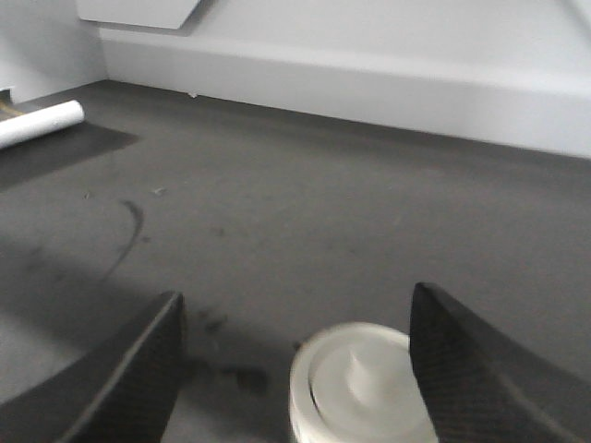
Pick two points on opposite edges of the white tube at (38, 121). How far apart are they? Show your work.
Physical span ≈ 3.6 cm
Edge pixels: (35, 111), (43, 133)
Span in the image = √((43 − 35)² + (133 − 111)²) = 23 px
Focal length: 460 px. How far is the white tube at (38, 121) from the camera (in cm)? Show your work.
Distance from the camera = focal length × physical span ÷ span in the image = 460 × 3.6 ÷ 23 = 72.0 cm
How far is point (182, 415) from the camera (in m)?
0.301
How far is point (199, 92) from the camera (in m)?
0.951
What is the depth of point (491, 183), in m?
0.604
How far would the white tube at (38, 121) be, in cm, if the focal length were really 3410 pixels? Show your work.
Distance from the camera = focal length × physical span ÷ span in the image = 3410 × 3.6 ÷ 23 = 533.7 cm
